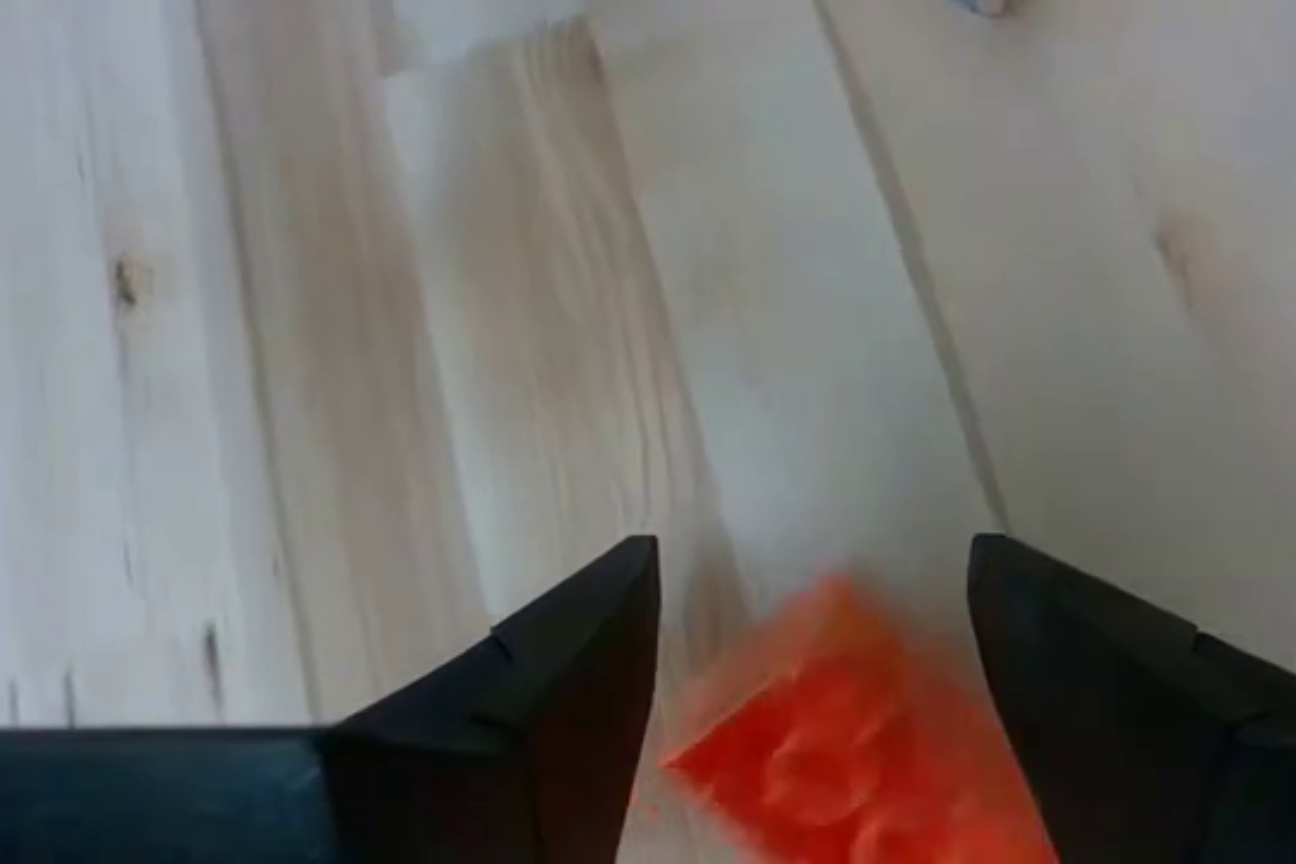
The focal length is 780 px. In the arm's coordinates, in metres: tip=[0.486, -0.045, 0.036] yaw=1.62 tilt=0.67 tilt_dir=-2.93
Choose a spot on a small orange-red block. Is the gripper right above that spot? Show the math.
Small orange-red block: at (843, 745)
Where the gripper would land: (819, 591)
Gap right in the image ≈ 0.003 m
Gap up in the image ≈ -0.024 m
Image right, in the arm's axes = (cos(yaw), sin(yaw)) = (cos(1.62), sin(1.62)) = (-0.049, 0.999)
Image up, in the arm's axes = (-sin(yaw), cos(yaw)) = (-0.999, -0.049)
Move = gap right * image right + gap up * image up = 0.003 * (-0.049, 0.999) + (-0.024) * (-0.999, -0.049) = (0.024, 0.004) m
New position = tip + move = (0.486, -0.045) + (0.024, 0.004) = (0.510, -0.041) m
Distance to move = sqrt(0.024^2 + 0.004^2) = 0.024 m
Lined up (within 0.02 m)? 0.024 >= 0.02, so no
